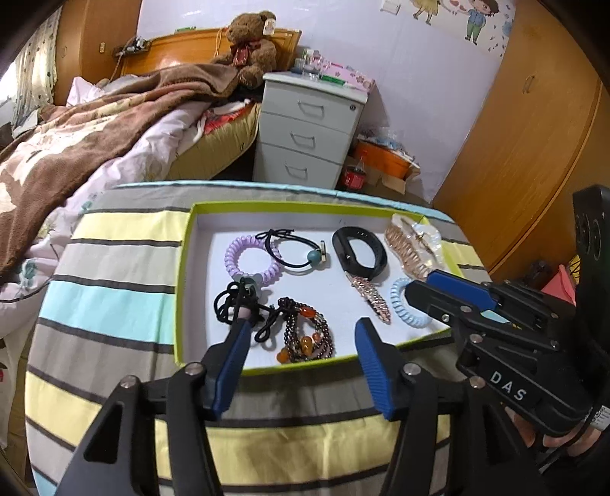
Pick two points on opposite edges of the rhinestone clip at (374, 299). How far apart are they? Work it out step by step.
Actual size ≈ 5.3 cm
Endpoints: (355, 276), (391, 319)
Size in the image = √((391 − 355)² + (319 − 276)²) = 56 px
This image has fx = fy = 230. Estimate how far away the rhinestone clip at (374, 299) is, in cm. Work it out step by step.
Depth = focal length × actual size ÷ size in the image = 230 × 5.3 ÷ 56 = 21.8 cm
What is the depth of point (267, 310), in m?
0.17
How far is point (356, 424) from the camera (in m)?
0.14
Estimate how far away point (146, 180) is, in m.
0.41
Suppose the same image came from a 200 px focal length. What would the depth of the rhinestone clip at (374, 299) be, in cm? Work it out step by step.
Depth = focal length × actual size ÷ size in the image = 200 × 5.3 ÷ 56 = 18.9 cm
